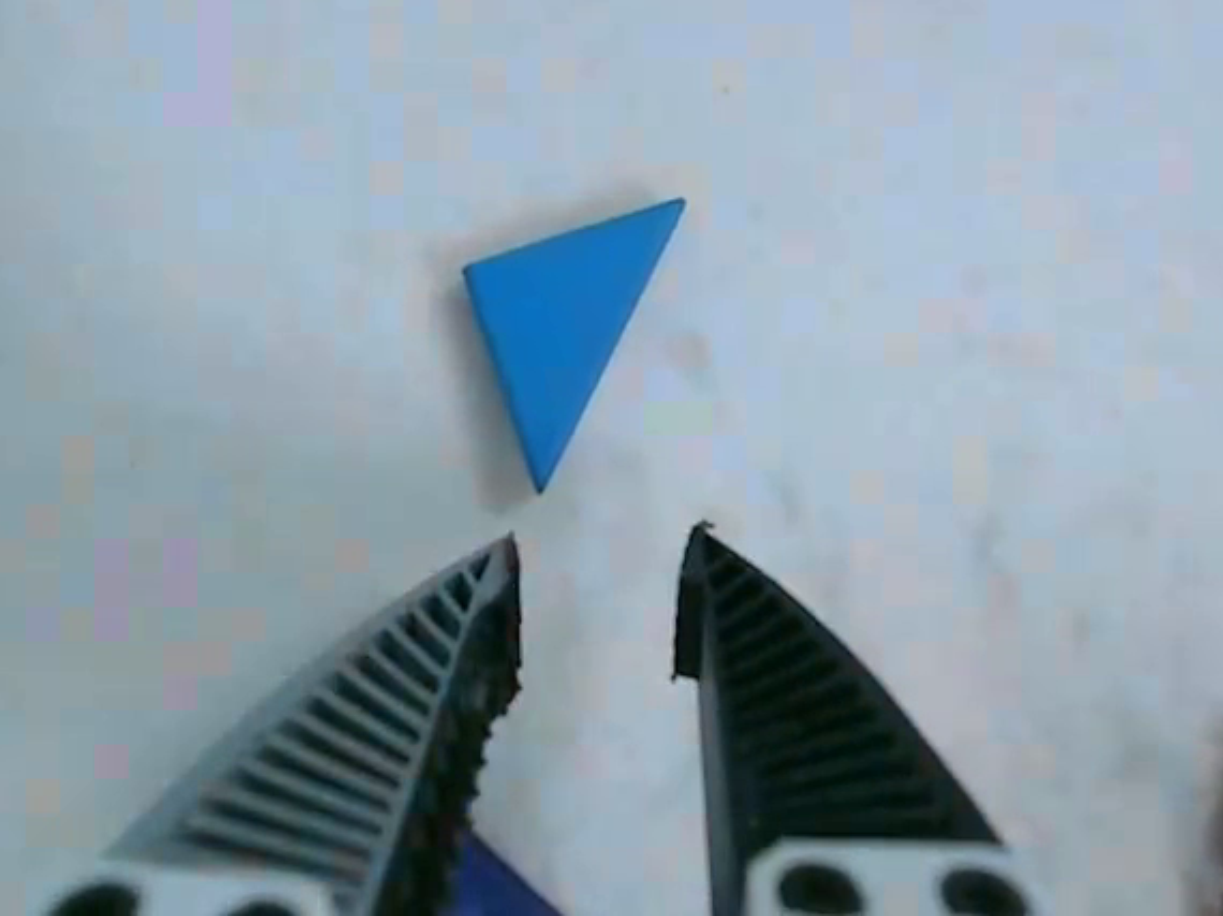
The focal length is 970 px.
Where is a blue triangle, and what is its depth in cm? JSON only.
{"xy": [565, 324], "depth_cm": 13.3}
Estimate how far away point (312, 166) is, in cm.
13.8
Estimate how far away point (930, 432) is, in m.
0.146
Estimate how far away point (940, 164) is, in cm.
14.6
